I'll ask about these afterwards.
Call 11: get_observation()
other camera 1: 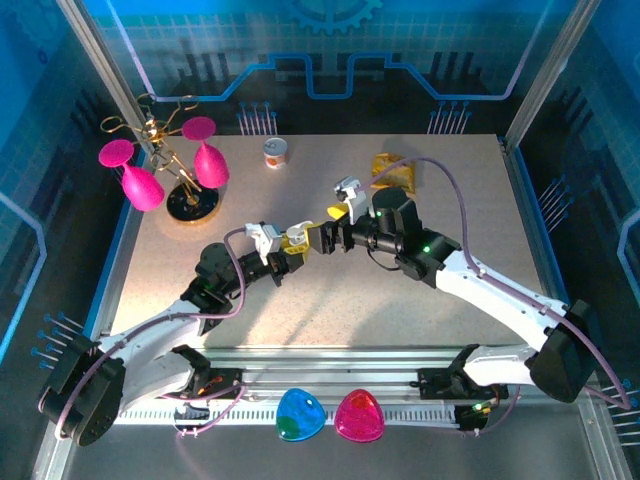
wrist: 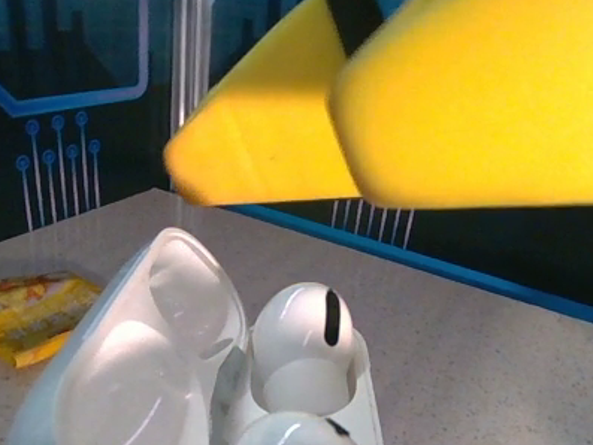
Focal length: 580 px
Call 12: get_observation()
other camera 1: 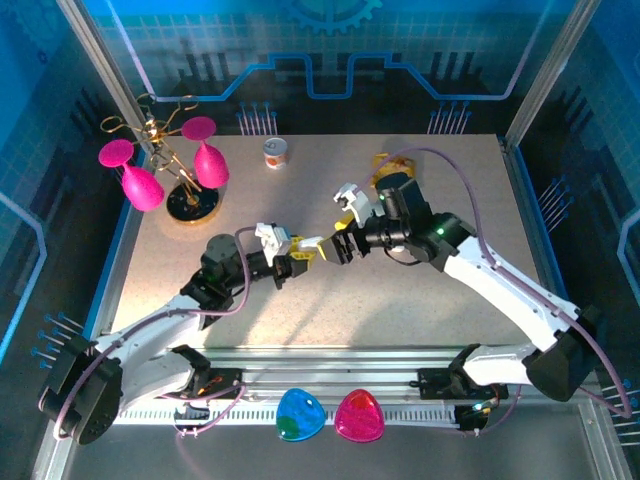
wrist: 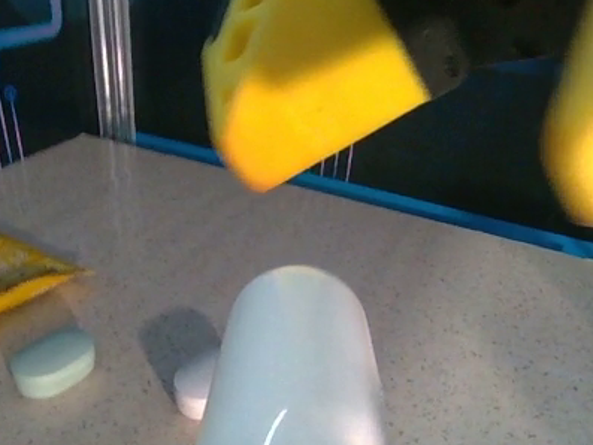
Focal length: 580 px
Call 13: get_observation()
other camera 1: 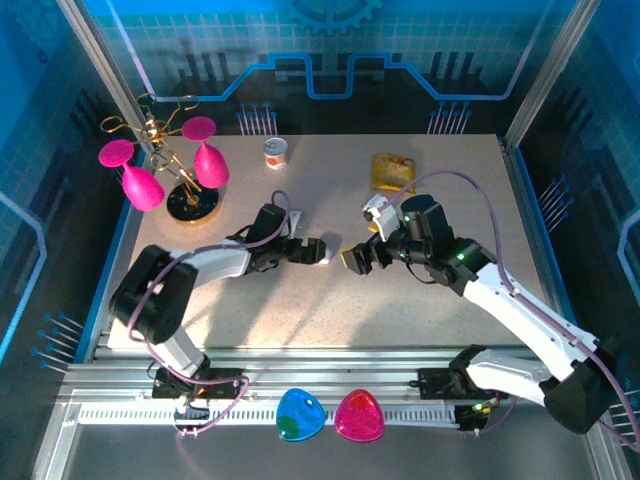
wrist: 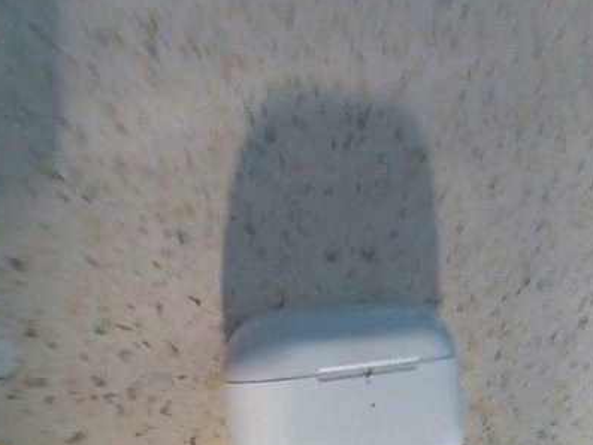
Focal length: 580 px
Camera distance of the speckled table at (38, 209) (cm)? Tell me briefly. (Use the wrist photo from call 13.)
Looks like 12.6 cm.

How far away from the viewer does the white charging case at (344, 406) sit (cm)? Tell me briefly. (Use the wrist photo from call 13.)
It's roughly 12.2 cm from the lens.

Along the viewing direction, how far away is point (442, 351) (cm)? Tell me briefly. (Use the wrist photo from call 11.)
Its depth is about 55.5 cm.

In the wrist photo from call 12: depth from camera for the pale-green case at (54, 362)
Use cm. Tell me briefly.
It's about 39.1 cm away.

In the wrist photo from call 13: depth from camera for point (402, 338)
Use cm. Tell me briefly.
Looks like 13.2 cm.

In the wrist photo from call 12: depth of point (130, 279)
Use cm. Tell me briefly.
It's roughly 52.8 cm from the lens.

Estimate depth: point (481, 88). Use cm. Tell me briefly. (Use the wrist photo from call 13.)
Its depth is about 19.1 cm.

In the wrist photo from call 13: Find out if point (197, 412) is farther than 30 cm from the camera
No.

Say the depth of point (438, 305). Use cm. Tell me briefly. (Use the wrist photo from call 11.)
Point (438, 305) sits about 64.3 cm away.

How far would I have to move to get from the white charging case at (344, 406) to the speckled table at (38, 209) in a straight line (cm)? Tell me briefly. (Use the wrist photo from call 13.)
Best guess: 7.9 cm.

